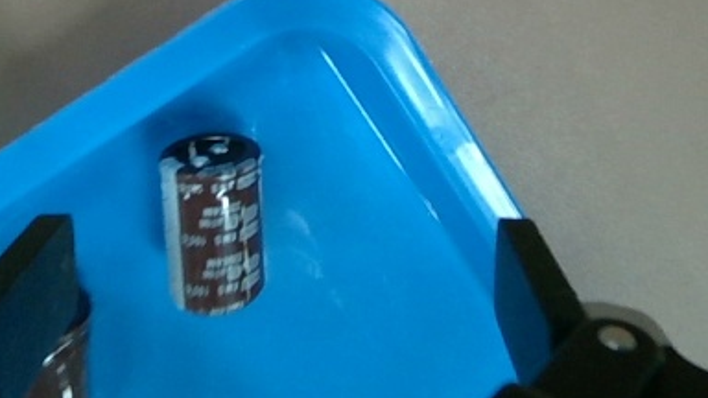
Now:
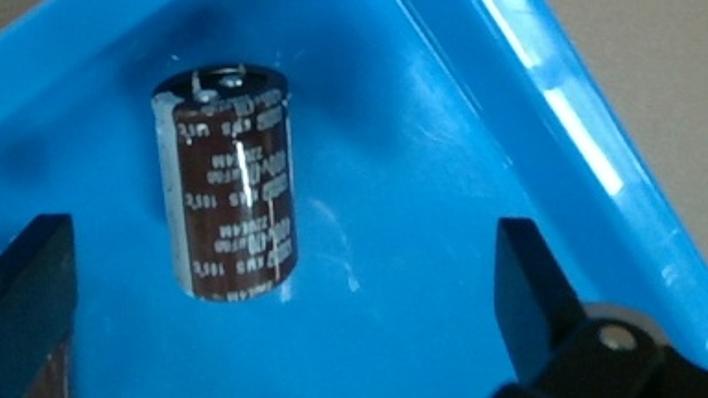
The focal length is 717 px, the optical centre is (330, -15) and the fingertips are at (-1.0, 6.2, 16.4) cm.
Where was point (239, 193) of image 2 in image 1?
[222, 235]
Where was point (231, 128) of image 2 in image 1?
[218, 188]
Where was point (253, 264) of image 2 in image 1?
[231, 287]
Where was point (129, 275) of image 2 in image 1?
[134, 293]
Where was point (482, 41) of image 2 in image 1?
[407, 127]
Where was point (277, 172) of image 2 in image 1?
[251, 219]
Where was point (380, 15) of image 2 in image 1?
[335, 101]
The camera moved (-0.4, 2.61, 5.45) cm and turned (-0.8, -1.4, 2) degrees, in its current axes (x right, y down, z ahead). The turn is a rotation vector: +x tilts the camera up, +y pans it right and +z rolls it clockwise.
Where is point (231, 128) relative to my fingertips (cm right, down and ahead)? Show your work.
Match in image 1: (218, 188)
Lens distortion: small
With the camera's turn undone = (218, 188) rotated by (0.8, 1.4, -2) degrees = (243, 180)
Shift in y = 180 - 128 = 52 px
Pixels from centre = 180 - (-15) = 195 px
Depth = (focal length * move down - pixels from centre * move ahead) / shift = (717 * 2.61 - 195 * 5.45) / 52 = (1871.37 - 1062.75) / 52 = 808.62 / 52 = 15.6 cm
Right of the camera = (x - centre x) * depth / focal length = (231 - 330) * 15.6 / 717 = -2.2 cm
Down from the camera = (y - centre y) * depth / focal length = (128 - (-15)) * 15.6 / 717 = 3.1 cm
Offset = (right, down, depth) - fingertips = (-2.2, 3.1, 15.6) - (-1.0, 6.2, 16.4) = (-1.2, -3.1, -0.8) cm
Between the fingers? no
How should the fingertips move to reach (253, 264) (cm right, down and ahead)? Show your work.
Match in image 1: (231, 287)
Lens distortion: small, but the point shifts too little to triangulate reliably
Depth by eye ≈ 15.6 cm
Right of the camera = (x - centre x) * depth / focal length = (253 - 330) * 15.6 / 717 = -1.7 cm
Down from the camera = (y - centre y) * depth / focal length = (264 - (-15)) * 15.6 / 717 = 6.1 cm
Offset = (right, down, depth) - fingertips = (-1.7, 6.1, 15.6) - (-1.0, 6.2, 16.4) = (-0.7, -0.1, -0.8) cm
Between the fingers? yes
